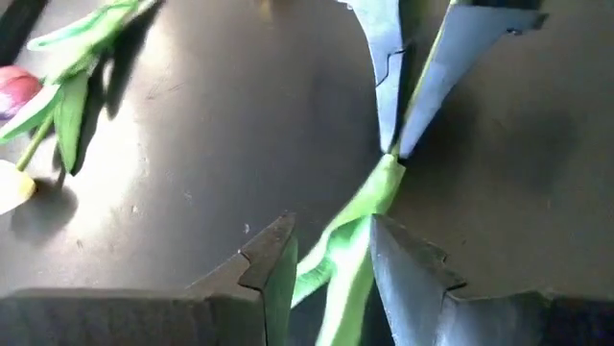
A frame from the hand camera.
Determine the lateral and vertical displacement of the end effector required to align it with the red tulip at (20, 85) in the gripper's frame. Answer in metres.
left: 0.222; up: 0.041

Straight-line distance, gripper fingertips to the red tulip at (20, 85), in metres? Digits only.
0.264

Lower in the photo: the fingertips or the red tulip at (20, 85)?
the fingertips

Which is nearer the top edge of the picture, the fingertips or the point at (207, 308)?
the fingertips

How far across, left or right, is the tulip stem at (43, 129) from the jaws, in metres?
left: 0.201

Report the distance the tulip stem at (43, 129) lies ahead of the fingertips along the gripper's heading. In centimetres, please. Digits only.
12.1

